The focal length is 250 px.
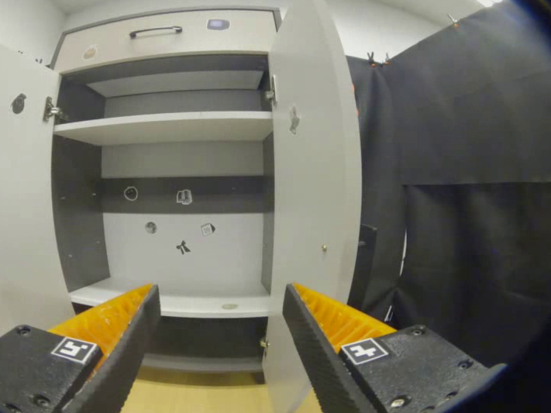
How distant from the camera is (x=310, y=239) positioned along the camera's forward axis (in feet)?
0.917

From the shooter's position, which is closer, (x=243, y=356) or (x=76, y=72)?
(x=76, y=72)

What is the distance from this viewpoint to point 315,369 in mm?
87

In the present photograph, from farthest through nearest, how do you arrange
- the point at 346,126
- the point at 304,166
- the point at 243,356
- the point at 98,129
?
the point at 243,356
the point at 98,129
the point at 304,166
the point at 346,126

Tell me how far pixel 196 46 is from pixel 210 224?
58.2 centimetres

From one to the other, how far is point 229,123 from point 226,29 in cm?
24.3

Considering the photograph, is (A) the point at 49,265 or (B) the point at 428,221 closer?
(A) the point at 49,265

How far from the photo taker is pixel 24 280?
0.850ft

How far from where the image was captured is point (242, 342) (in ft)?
1.976

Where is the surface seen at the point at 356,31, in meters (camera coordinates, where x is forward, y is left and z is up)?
(1.073, -0.565, 1.137)

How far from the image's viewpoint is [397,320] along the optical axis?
44.38 inches

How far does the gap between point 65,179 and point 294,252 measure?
0.538 m

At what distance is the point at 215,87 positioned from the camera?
24.23 inches

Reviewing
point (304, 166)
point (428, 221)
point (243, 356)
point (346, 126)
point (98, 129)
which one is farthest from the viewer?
point (428, 221)

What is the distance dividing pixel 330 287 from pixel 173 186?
2.097 ft

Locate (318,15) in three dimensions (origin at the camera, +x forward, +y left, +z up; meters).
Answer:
(0.176, -0.060, 0.212)

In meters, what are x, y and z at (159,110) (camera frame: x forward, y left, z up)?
(0.635, 0.339, 0.331)

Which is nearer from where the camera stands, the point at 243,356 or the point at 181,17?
the point at 181,17

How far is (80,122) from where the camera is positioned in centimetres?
35.0

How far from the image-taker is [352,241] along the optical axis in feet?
0.671

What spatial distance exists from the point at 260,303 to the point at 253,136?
18.61 inches

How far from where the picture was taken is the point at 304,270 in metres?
0.298

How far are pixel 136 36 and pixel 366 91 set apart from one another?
1068 millimetres
